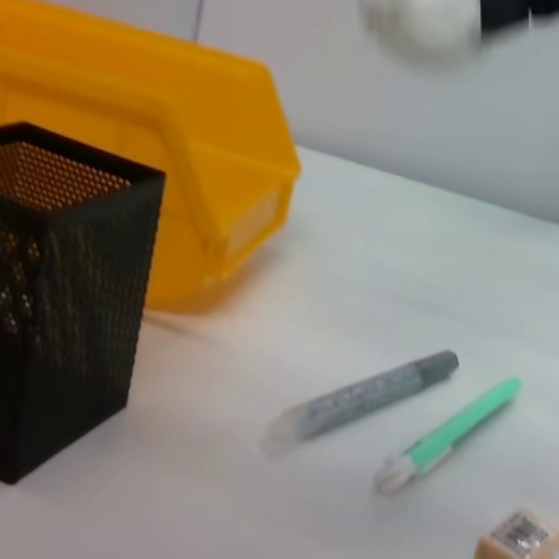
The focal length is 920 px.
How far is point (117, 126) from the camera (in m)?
0.45
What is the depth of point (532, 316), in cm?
60.8
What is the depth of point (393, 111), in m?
0.86
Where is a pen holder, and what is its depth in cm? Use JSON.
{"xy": [49, 216], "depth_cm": 30.7}
